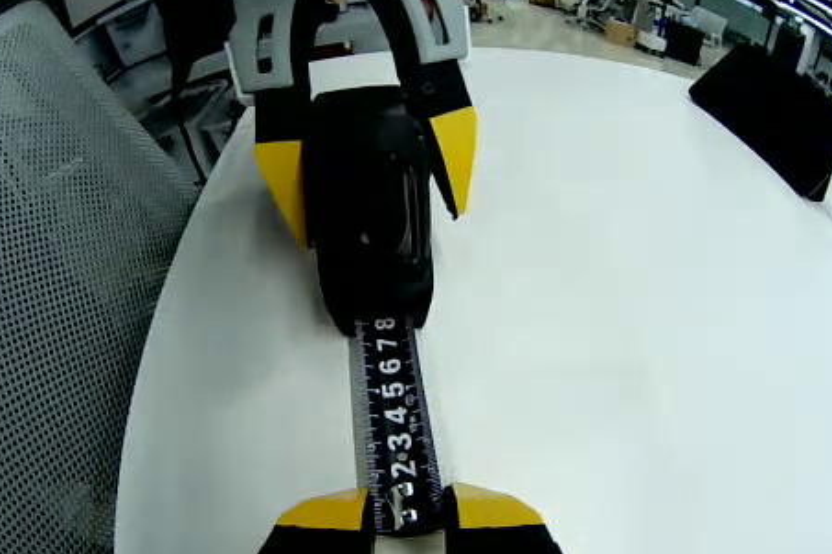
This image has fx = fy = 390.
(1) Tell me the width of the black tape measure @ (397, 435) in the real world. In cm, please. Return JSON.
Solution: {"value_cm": 2.3}
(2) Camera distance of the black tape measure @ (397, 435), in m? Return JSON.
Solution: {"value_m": 0.129}
